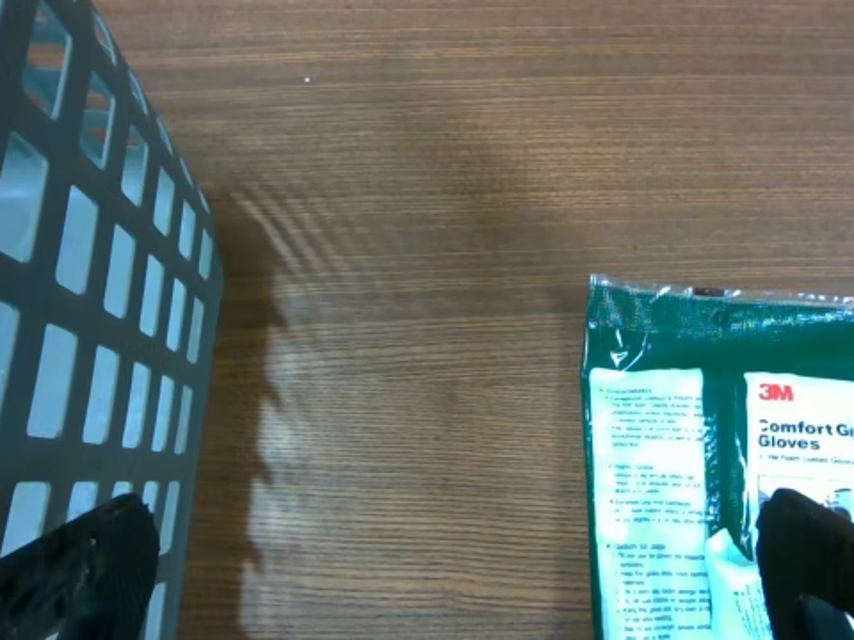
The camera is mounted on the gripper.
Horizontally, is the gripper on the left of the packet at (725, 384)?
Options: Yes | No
Yes
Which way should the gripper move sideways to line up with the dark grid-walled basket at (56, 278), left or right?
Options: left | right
left
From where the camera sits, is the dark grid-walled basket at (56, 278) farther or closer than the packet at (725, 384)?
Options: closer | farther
closer
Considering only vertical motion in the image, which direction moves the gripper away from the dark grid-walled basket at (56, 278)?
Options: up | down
down
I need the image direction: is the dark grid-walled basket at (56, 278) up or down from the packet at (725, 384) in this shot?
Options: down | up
up
